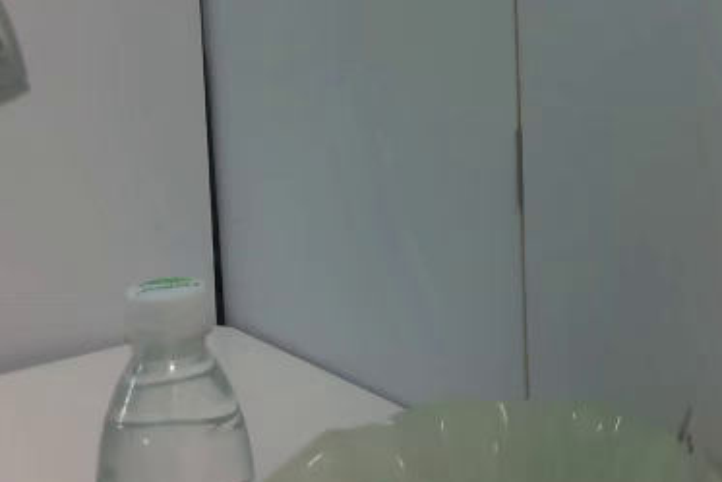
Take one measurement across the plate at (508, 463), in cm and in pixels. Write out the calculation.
Actual span ≈ 20.1 cm
Edge pixels: (277, 471), (686, 471)
Span in the image = 686 − 277 = 409 px
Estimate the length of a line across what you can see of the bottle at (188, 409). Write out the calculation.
Actual span ≈ 5.0 cm
Edge pixels: (107, 409), (240, 409)
Span in the image = 240 − 107 = 133 px
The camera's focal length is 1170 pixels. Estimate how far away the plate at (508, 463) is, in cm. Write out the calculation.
Depth = focal length × actual span ÷ span in the image = 1170 × 20.1 ÷ 409 = 57.5 cm
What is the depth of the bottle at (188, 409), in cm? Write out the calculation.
Depth = focal length × actual span ÷ span in the image = 1170 × 5.0 ÷ 133 = 44.0 cm
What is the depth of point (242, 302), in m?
0.99
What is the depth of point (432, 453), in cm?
63.3
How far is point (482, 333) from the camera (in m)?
0.72
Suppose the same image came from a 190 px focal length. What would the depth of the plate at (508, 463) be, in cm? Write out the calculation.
Depth = focal length × actual span ÷ span in the image = 190 × 20.1 ÷ 409 = 9.3 cm
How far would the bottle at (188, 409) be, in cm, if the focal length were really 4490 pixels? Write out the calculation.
Depth = focal length × actual span ÷ span in the image = 4490 × 5.0 ÷ 133 = 168.8 cm
